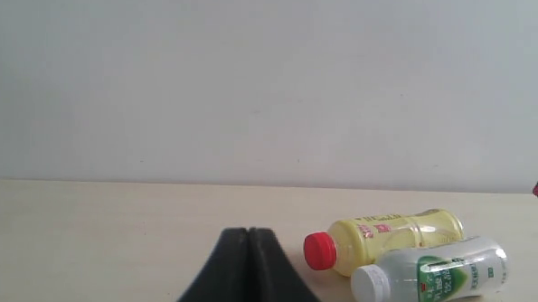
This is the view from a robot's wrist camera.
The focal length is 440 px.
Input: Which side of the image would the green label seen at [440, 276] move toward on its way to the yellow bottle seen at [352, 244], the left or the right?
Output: left
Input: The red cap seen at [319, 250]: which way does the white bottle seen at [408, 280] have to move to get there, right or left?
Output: left
